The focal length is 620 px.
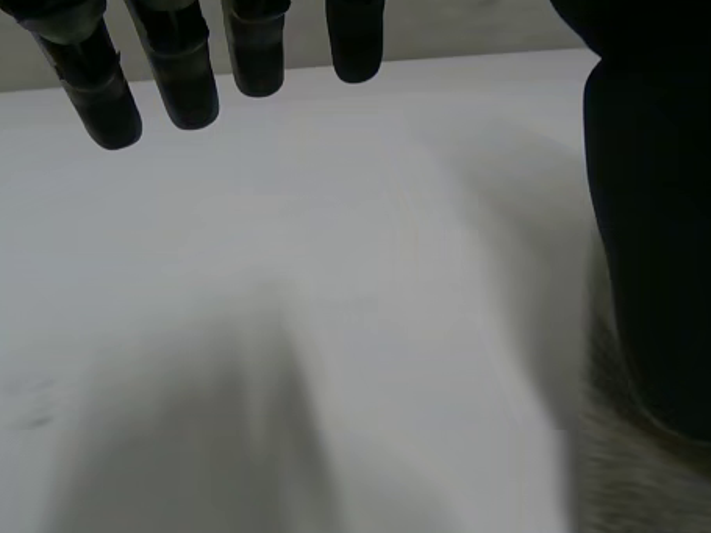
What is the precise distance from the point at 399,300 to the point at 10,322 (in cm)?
22.8

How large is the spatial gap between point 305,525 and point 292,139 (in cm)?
39.7

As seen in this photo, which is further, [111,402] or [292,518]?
[111,402]

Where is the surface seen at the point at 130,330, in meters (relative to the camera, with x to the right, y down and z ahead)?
(-0.129, 0.037, 0.355)

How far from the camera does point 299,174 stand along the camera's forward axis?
0.516 meters

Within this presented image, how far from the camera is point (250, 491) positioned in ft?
0.885

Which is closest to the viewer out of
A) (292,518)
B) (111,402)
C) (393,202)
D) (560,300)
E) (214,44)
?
(292,518)

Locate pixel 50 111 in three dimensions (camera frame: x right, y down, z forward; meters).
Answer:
(-0.312, -0.158, 0.652)

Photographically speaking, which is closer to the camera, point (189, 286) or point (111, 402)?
point (111, 402)

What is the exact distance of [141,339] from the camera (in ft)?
1.144

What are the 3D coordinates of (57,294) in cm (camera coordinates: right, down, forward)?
(-18.3, 1.8, 38.2)

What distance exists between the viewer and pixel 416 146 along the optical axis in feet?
1.835

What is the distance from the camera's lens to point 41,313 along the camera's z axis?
36.9 centimetres

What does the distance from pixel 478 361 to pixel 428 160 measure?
0.247m

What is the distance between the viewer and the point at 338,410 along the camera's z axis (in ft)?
1.003

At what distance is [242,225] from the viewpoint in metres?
0.445

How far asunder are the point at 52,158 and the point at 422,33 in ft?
1.559

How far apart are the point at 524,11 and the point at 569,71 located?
0.366ft

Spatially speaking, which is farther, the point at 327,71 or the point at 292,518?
the point at 327,71

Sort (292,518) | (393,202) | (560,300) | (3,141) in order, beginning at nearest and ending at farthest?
(292,518) < (560,300) < (393,202) < (3,141)

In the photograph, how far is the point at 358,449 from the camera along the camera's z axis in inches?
11.27

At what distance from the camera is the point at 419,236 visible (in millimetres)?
430

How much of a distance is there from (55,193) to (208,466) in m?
0.308
